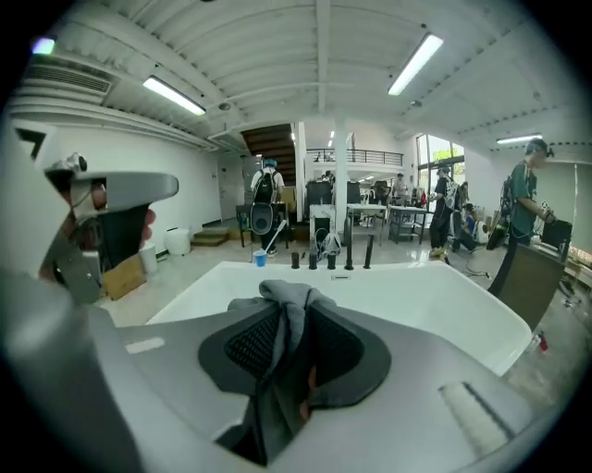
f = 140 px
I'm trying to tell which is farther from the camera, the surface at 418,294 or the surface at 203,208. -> The farther one is the surface at 203,208.
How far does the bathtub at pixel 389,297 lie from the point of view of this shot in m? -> It's roughly 0.68m from the lens.
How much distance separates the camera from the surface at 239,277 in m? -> It's roughly 0.75m from the lens.
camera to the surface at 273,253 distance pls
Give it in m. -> 2.28m or so.
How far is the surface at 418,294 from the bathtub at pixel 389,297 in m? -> I'd say 0.22m.
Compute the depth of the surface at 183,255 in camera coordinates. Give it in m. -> Its depth is about 2.29m.
